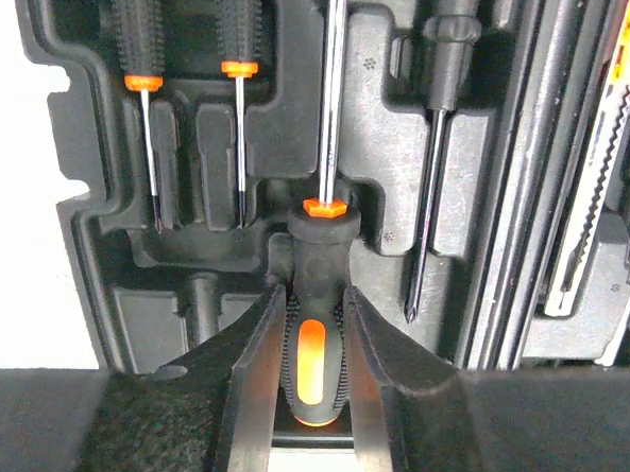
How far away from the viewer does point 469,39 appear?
118 millimetres

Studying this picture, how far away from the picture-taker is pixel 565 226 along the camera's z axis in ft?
0.462

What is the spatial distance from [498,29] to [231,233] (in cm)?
11.1

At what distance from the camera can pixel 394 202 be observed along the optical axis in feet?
0.453

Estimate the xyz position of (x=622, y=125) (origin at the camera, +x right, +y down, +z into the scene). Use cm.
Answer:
(9.7, -3.5, 12.8)

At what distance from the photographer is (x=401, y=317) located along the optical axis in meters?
0.160

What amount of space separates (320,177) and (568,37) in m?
0.083

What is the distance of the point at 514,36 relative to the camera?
12.0 centimetres

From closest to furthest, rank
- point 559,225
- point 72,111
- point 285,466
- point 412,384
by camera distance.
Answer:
point 412,384, point 72,111, point 559,225, point 285,466

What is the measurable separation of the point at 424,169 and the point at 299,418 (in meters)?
0.110

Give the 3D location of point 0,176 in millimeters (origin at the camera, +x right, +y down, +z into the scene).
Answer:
(-123, -23, 162)

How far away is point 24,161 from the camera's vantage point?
0.525ft

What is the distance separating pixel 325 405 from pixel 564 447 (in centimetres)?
14.0

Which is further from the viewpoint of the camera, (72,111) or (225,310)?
(225,310)

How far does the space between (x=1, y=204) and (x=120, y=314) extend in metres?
0.069

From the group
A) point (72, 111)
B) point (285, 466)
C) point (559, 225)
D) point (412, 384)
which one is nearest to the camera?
point (412, 384)

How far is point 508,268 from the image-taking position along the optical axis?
0.143 meters

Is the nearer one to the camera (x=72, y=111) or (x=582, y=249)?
(x=72, y=111)

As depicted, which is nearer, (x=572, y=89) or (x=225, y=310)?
(x=572, y=89)

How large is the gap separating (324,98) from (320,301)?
6.7 centimetres

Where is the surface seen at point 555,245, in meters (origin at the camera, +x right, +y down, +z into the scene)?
(0.086, 0.003, 0.146)

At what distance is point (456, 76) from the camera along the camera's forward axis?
0.405 feet

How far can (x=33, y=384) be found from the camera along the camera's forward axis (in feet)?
0.110
